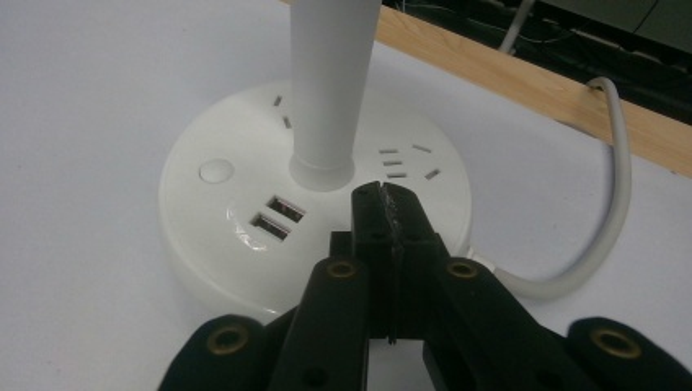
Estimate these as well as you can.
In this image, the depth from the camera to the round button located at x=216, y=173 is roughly 0.126 m.
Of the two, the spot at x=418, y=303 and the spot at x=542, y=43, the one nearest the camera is the spot at x=418, y=303.
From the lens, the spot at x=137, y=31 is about 0.228 m away.
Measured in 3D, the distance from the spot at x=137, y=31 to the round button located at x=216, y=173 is 0.167 m.
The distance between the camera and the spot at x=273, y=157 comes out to 0.133 m.
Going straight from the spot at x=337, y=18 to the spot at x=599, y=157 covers 0.191 m.
